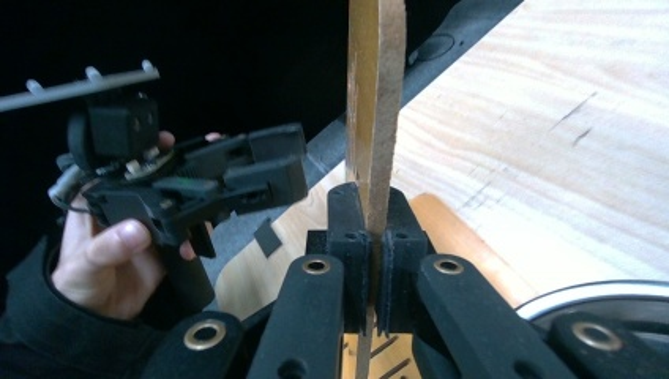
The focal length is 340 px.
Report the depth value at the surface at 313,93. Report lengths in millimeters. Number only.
1269
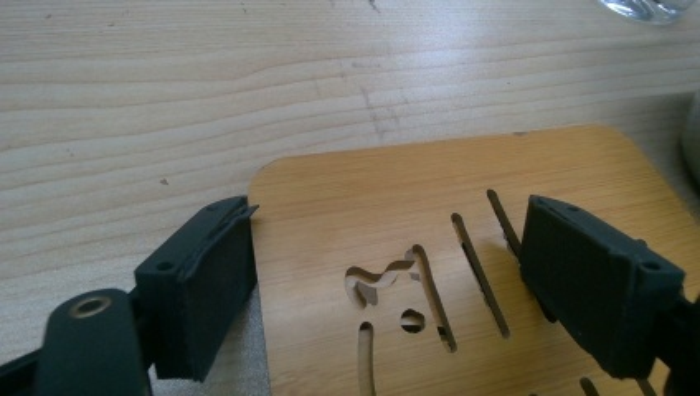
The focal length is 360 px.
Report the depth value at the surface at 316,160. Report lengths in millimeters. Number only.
112
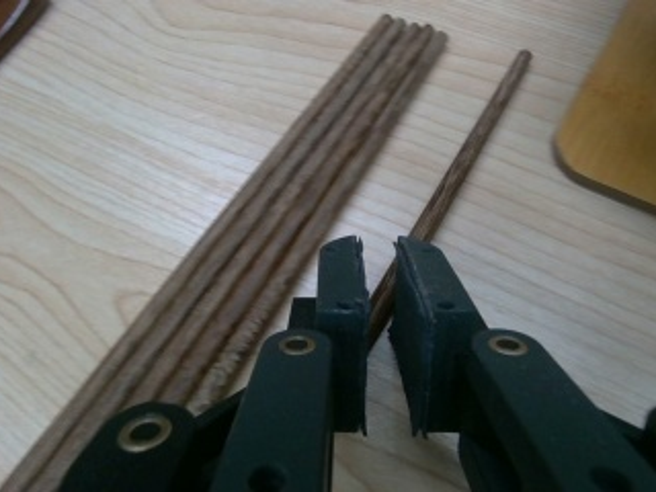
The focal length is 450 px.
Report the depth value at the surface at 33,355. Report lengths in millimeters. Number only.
121
